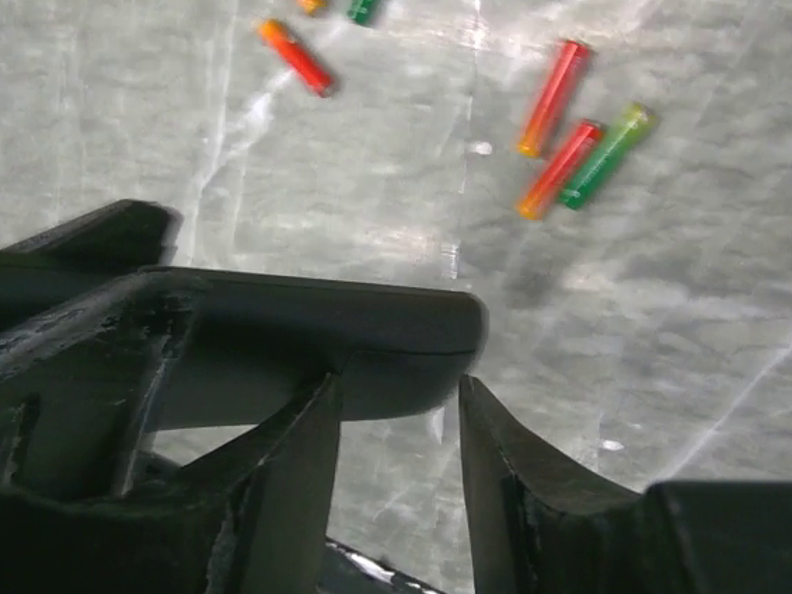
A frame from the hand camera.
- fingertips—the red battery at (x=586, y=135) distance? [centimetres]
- Approximately 12.2 centimetres.
